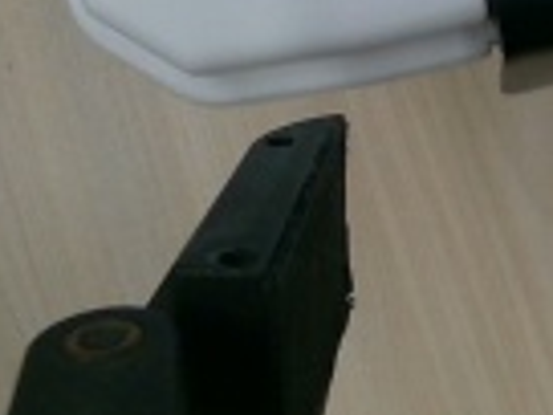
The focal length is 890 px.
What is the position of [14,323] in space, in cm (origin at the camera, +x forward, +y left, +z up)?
(29.0, 7.6, -3.4)

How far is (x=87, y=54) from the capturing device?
0.877 feet

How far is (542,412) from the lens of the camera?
0.904 ft

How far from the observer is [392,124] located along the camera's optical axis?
260 millimetres

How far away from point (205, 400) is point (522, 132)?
0.646 ft

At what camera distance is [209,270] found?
0.249 feet

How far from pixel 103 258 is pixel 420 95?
10.6 cm

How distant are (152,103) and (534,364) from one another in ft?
0.461

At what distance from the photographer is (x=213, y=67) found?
12.4 centimetres

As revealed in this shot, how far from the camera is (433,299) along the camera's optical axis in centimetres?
27.1

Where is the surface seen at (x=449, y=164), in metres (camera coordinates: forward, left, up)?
(0.261, -0.052, 0.013)

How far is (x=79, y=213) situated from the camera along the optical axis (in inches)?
10.98

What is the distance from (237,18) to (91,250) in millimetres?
172

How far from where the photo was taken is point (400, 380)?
0.915 feet

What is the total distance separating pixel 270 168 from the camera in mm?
94

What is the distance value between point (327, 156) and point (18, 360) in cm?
21.7

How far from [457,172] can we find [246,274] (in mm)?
195

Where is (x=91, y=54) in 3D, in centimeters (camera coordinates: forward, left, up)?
(26.7, 5.2, 4.5)
